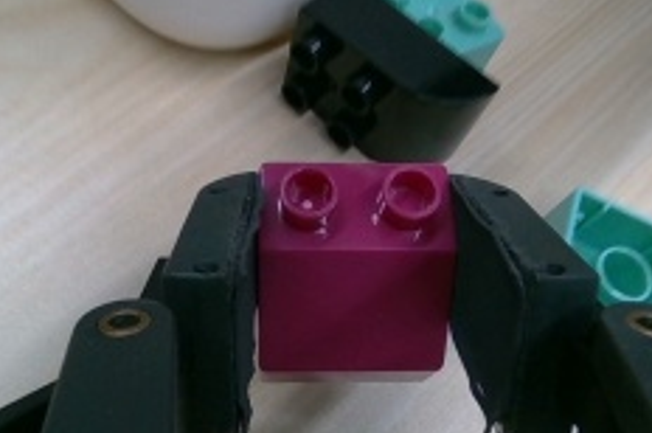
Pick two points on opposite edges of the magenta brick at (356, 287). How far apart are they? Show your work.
True size ≈ 3.4 cm
Opposite edges: (356, 164), (356, 375)
Size in pixels = 375 - 164 = 211 px
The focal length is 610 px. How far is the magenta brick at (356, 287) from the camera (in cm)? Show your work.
Depth = focal length * true size / size in pixels = 610 * 3.4 / 211 = 9.8 cm
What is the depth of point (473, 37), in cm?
16.6
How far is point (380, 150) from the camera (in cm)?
16.0
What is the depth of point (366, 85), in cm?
14.2
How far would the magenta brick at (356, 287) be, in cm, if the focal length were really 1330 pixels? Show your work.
Depth = focal length * true size / size in pixels = 1330 * 3.4 / 211 = 21.4 cm
